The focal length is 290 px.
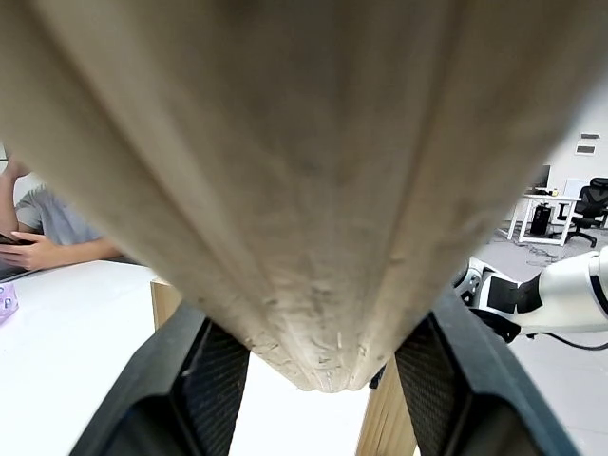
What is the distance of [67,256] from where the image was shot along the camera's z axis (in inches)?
32.14

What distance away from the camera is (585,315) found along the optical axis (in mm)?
292

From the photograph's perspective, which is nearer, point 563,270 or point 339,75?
point 339,75

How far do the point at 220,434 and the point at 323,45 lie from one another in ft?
0.26

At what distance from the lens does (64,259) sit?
0.81 metres

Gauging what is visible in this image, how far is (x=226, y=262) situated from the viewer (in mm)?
54

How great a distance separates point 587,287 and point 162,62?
1.284ft

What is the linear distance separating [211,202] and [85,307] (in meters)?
0.77

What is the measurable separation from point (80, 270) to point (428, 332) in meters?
1.03

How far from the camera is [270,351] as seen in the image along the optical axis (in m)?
0.08

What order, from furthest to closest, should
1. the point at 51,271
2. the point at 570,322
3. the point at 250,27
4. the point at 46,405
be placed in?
the point at 51,271, the point at 46,405, the point at 570,322, the point at 250,27

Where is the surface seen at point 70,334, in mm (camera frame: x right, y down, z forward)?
(-450, 163, 534)

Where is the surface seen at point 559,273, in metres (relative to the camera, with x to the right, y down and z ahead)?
(0.271, 0.029, 0.318)

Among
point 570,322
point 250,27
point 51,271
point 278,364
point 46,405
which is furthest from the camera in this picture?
point 51,271

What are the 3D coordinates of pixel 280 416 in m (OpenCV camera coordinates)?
(-0.043, 0.225, 0.382)

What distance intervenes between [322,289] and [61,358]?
611mm

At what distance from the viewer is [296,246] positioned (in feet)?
0.16

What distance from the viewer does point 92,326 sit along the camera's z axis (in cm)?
56.4

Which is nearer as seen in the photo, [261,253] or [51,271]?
[261,253]

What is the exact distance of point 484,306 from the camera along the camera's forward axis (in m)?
0.35

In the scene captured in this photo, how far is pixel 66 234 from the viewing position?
930 mm

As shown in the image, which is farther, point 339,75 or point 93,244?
point 93,244
